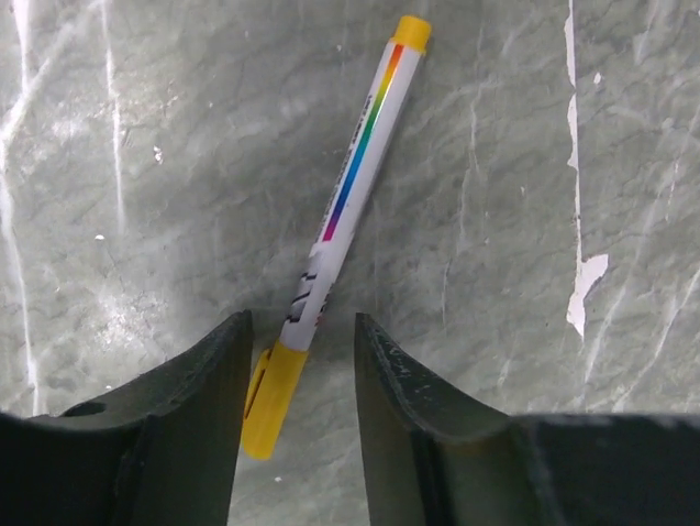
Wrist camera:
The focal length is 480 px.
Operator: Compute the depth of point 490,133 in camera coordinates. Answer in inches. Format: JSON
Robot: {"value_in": 5.8}
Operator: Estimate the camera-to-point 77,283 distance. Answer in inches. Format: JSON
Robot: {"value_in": 5.3}
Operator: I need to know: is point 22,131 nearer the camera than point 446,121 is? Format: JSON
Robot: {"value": true}
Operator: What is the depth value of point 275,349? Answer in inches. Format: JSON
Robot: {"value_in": 5.9}
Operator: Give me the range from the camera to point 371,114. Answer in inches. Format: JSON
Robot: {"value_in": 5.2}
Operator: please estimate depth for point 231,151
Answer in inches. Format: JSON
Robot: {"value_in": 5.2}
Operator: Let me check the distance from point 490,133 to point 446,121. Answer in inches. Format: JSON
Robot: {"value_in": 0.6}
